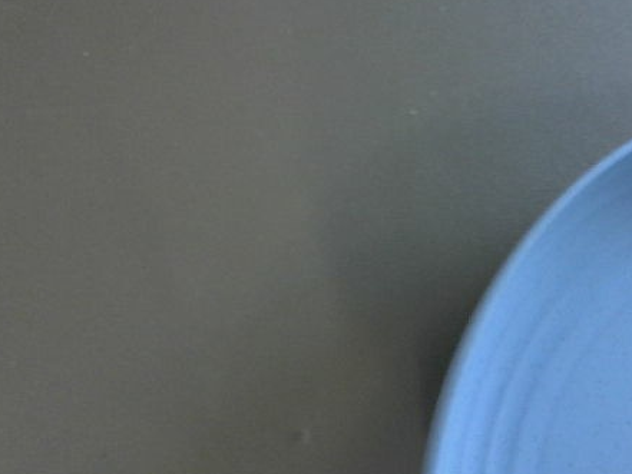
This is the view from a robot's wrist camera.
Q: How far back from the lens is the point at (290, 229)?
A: Approximately 7.4 in
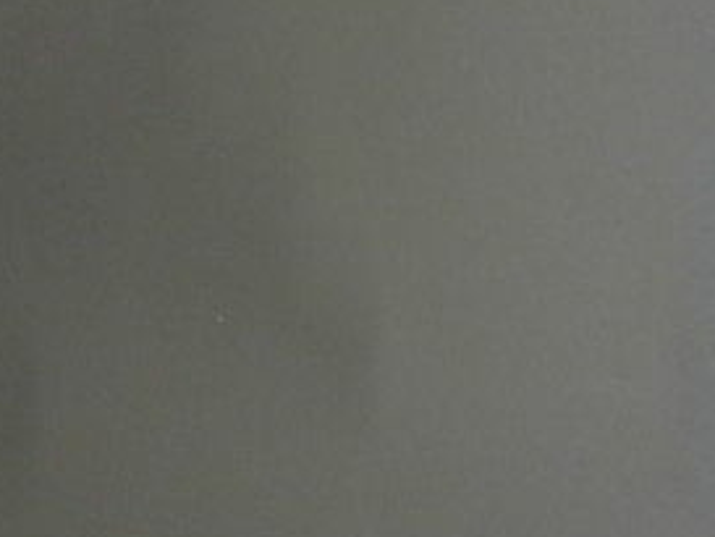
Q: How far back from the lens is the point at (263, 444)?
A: Approximately 9.3 in
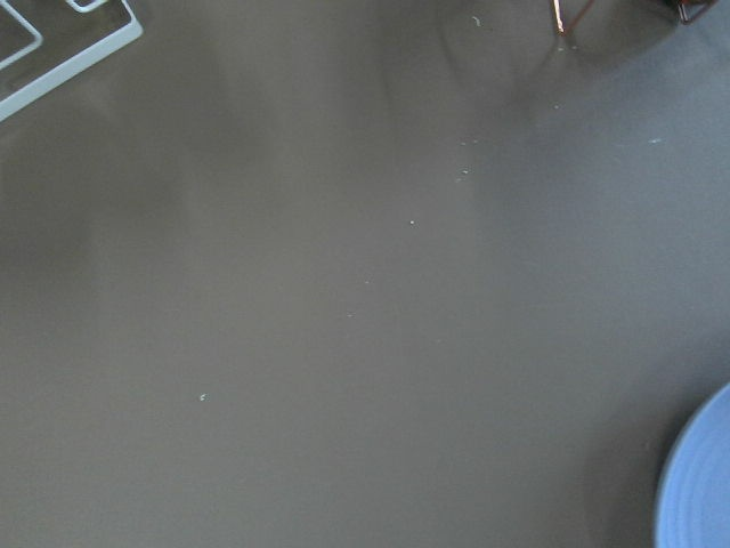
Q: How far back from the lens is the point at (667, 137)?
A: Approximately 14.5 in
